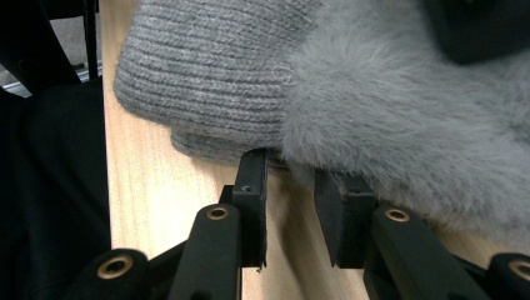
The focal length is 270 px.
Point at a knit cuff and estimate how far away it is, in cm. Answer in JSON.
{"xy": [205, 69], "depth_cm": 10.4}
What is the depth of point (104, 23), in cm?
21.6
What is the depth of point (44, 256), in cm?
19.9
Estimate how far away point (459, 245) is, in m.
0.10
